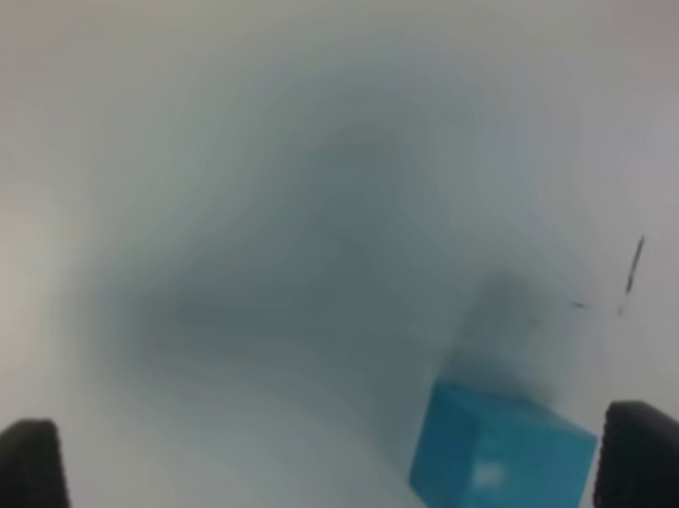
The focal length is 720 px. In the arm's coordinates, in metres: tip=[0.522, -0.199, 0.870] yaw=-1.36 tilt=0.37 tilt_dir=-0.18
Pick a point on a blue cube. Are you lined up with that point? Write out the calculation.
Blue cube: pixel (500, 475)
Where the gripper would land: (255, 343)
Gap right in the picture ≈ 0.069 m
Gap up in the picture ≈ -0.035 m
Picture right, in the arm's axes = (cos(yaw), sin(yaw)) = (cos(-1.36), sin(-1.36)) = (0.209, -0.978)
Picture up, in the arm's axes = (-sin(yaw), cos(yaw)) = (0.978, 0.209)
Move = gap right × picture right + gap up × picture up = 0.069 × (0.209, -0.978) + (-0.035) × (0.978, 0.209) = (-0.020, -0.075) m
Goal = tip + move = (0.522, -0.199) + (-0.020, -0.075) = (0.502, -0.274) m
Distance to move = √((-0.020)² + (-0.075)²) = 0.078 m
Lined up (within 0.02 m)? 0.078 ≥ 0.02, so no
